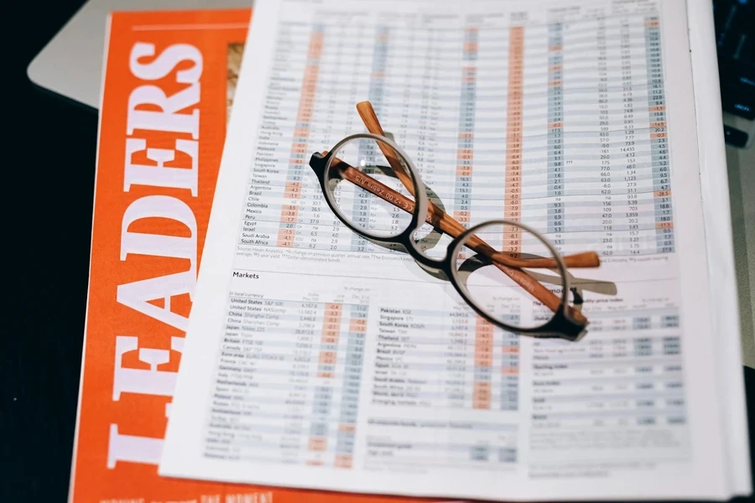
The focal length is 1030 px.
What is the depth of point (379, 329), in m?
0.420
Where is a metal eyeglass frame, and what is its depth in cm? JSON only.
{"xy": [453, 248], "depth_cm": 41.3}
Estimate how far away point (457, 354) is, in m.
0.413
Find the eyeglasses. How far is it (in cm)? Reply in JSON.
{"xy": [468, 252], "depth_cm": 42.9}
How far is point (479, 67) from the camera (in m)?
0.466
